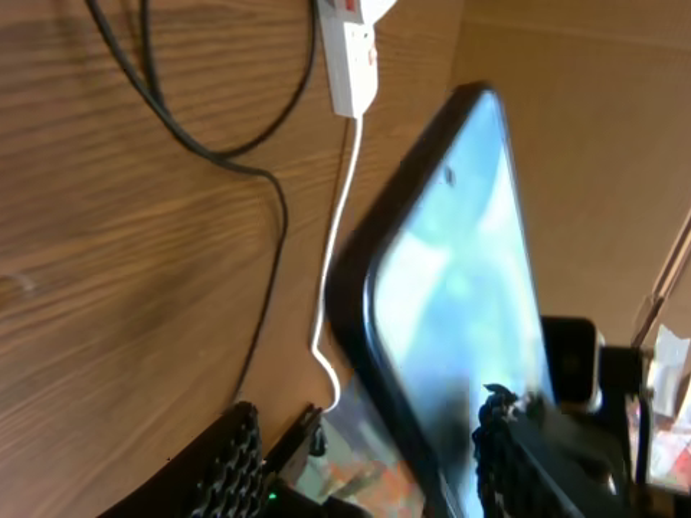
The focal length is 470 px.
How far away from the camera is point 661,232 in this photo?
75.3 centimetres

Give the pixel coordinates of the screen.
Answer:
(454, 288)

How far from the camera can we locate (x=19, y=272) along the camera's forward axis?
23.1cm

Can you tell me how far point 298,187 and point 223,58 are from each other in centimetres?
16.2

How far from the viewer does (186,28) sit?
0.908ft

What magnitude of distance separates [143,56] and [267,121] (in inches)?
5.04

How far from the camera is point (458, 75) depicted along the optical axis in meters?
0.808

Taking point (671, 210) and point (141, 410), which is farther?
point (671, 210)

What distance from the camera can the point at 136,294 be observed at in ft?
1.003

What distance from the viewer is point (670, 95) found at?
2.256ft

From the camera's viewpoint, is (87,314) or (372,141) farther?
(372,141)

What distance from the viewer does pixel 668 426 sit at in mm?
851

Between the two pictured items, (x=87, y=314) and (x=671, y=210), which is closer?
(x=87, y=314)

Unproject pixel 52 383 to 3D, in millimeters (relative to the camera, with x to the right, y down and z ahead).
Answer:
(-166, 71, 267)

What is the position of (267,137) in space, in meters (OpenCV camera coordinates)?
(-0.063, -0.098, 0.380)

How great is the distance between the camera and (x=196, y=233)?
0.340 meters

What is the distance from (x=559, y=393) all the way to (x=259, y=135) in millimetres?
281

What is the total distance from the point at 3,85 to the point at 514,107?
2.473 ft
